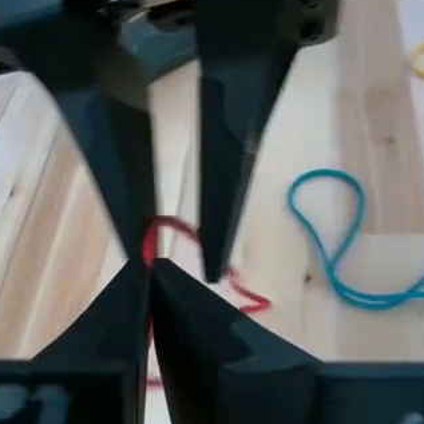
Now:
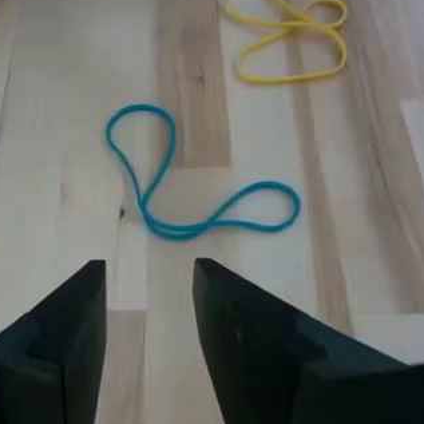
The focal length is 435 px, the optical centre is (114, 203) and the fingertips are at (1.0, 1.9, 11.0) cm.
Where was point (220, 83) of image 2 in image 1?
[414, 145]
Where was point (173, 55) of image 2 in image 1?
[356, 118]
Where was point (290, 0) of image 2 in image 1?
out of view
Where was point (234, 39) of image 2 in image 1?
out of view
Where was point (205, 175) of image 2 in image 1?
[402, 242]
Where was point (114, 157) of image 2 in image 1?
[296, 221]
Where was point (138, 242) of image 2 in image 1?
[327, 309]
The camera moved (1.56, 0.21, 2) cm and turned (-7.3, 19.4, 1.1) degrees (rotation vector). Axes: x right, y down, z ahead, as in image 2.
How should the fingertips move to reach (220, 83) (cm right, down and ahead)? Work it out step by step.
In image 1: (414, 145)
Lens distortion: small, but there's too little parallax to triangulate reliably
Estimated depth ≈ 24.8 cm
Right of the camera = (x - centre x) × depth / focal length = (220 - 114) × 24.8 / 435 = 6.0 cm
Down from the camera = (y - centre y) × depth / focal length = (83 - 203) × 24.8 / 435 = -6.8 cm
Offset = (right, down, depth) - fingertips = (6.0, -6.8, 24.8) - (1.0, 1.9, 11.0) = (5.0, -8.7, 13.8) cm
Between the fingers? no
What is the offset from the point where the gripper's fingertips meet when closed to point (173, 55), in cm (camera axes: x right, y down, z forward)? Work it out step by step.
In image 1: (356, 118)
Lens distortion: small, but there's too little parallax to triangulate reliably
Estimated depth ≈ 26.2 cm
Right of the camera = (x - centre x) × depth / focal length = (173 - 114) × 26.2 / 435 = 3.6 cm
Down from the camera = (y - centre y) × depth / focal length = (55 - 203) × 26.2 / 435 = -8.9 cm
Offset = (right, down, depth) - fingertips = (3.6, -8.9, 26.2) - (1.0, 1.9, 11.0) = (2.6, -10.8, 15.2) cm
Between the fingers? no
